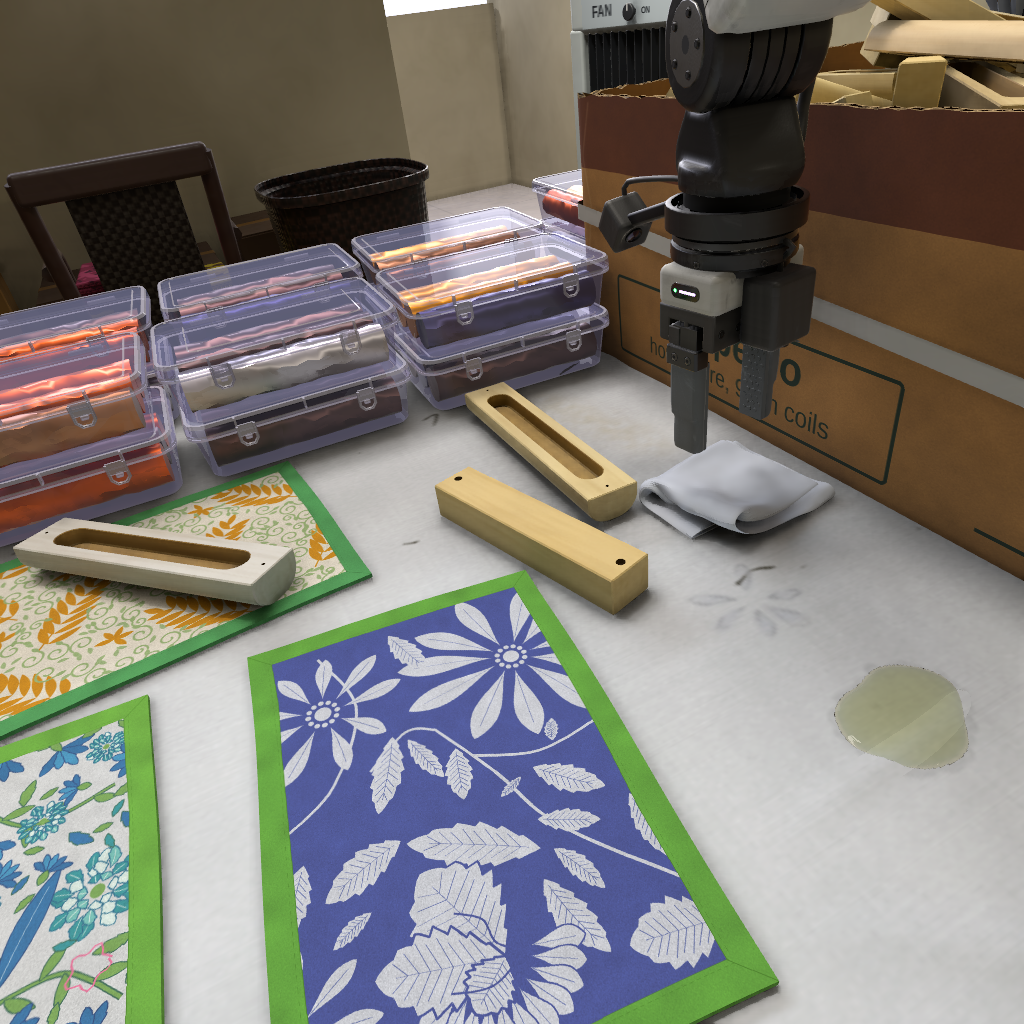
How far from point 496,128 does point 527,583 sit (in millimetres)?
5433

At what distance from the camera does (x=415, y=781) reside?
0.310 m

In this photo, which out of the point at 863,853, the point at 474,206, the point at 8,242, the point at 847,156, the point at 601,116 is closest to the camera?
the point at 863,853

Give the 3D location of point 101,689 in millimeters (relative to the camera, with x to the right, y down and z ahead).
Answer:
(-213, 92, 375)

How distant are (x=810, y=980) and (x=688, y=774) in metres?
0.082

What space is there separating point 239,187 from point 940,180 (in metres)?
3.082

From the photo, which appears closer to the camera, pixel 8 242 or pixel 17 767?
pixel 17 767

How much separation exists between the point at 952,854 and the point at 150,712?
1.168 feet

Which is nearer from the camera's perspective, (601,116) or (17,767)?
(17,767)

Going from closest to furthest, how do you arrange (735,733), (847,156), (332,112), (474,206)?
(735,733) → (847,156) → (332,112) → (474,206)

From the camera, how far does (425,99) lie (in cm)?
479.8

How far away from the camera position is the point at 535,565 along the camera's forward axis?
0.417 metres

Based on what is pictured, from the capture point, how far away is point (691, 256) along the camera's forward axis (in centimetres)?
36.0

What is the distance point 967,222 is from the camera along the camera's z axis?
13.05 inches

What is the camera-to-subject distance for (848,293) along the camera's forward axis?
40.2cm

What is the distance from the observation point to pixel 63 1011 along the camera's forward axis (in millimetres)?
249

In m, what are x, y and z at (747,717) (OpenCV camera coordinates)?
(0.104, 0.091, 0.320)

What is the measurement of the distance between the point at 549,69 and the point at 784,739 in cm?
495.0

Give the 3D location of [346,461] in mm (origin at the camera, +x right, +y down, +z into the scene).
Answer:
(-127, -39, 555)

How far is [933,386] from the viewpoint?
375 mm

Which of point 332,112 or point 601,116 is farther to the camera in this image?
point 332,112

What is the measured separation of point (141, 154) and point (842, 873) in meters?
1.909

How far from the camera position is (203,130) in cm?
274.7
